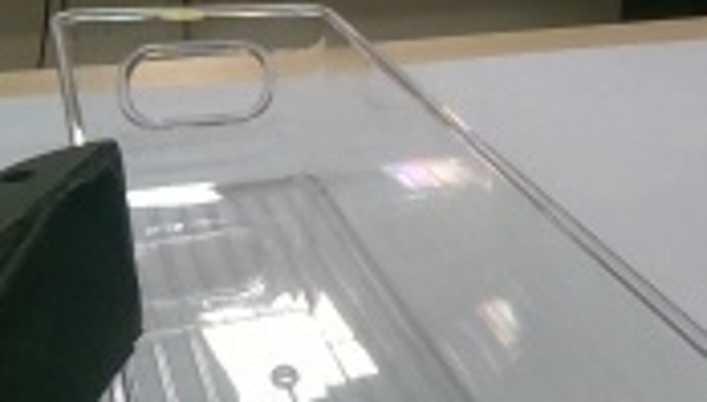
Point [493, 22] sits 1.909 meters from the camera.
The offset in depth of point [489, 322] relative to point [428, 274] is -0.040 meters.
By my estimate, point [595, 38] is 0.637 meters from the camera.
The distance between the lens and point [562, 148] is 0.409 meters.
